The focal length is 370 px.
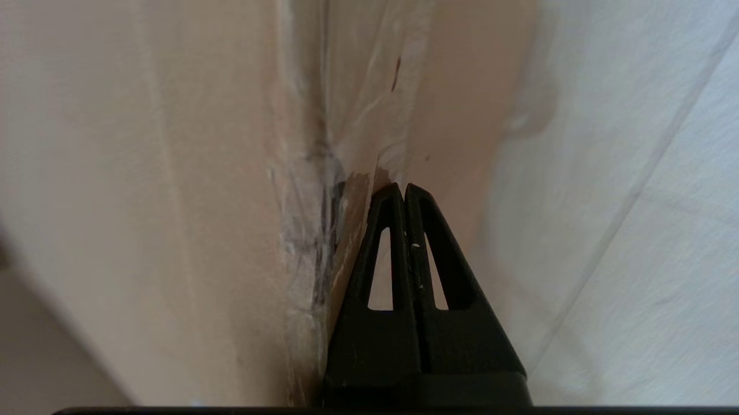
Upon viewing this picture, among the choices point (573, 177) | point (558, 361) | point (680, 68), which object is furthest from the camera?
point (558, 361)

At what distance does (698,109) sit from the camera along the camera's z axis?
6.38 inches

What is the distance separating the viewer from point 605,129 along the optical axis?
18.7 centimetres

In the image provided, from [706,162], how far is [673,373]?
15.6 cm

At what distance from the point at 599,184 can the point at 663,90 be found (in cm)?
5.5

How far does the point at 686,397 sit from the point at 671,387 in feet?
0.071

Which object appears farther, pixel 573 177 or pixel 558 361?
pixel 558 361

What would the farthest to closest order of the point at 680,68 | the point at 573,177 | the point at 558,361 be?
the point at 558,361, the point at 573,177, the point at 680,68

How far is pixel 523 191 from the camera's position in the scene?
22.9 cm

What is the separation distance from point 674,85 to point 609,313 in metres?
0.152

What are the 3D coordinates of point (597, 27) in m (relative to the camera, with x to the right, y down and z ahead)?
(0.101, -0.080, 0.165)

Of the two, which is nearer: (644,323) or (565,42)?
(565,42)

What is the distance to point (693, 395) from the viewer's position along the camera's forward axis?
0.805 ft

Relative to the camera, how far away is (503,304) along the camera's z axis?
0.972 ft

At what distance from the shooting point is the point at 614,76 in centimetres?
17.2

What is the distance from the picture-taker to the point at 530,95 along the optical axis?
0.188m

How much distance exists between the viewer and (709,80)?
155mm

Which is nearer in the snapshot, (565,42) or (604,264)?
(565,42)

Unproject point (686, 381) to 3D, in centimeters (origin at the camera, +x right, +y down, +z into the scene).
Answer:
(20.6, 11.3, 24.2)

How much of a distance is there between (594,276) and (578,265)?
12mm

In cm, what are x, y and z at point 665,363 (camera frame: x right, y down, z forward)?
(19.4, 10.2, 24.3)

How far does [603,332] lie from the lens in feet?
0.845

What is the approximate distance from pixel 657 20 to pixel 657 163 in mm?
67
